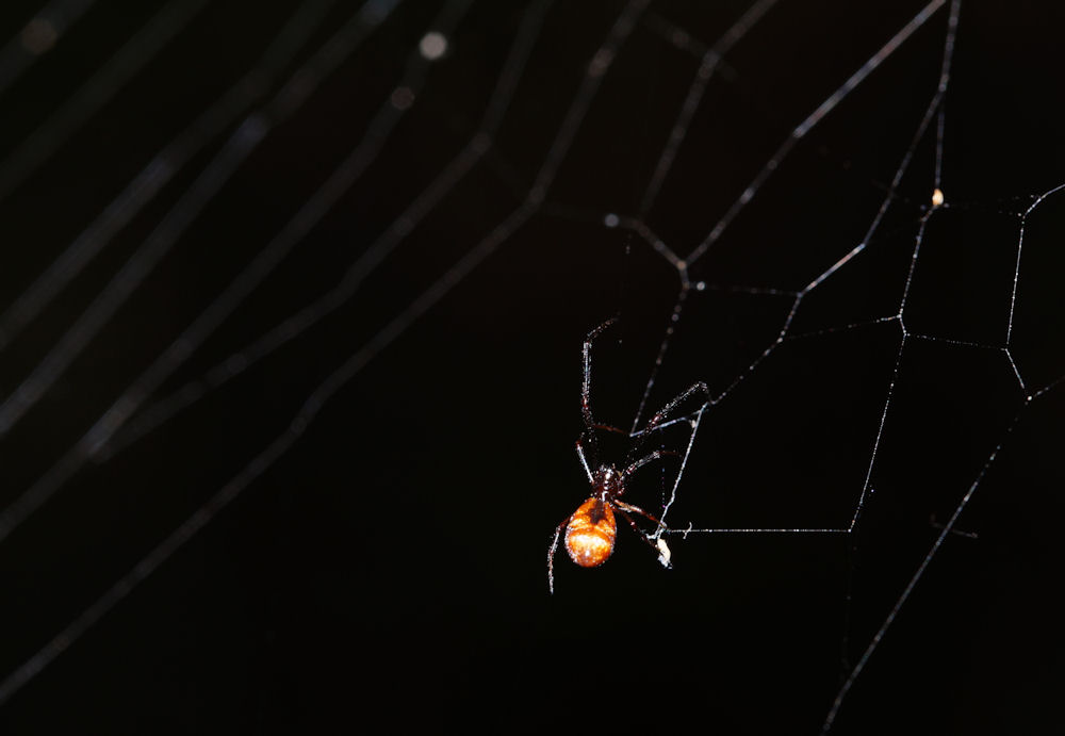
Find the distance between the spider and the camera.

6.4 cm

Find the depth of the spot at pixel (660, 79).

6.7 cm

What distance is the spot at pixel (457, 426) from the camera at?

7.7 cm

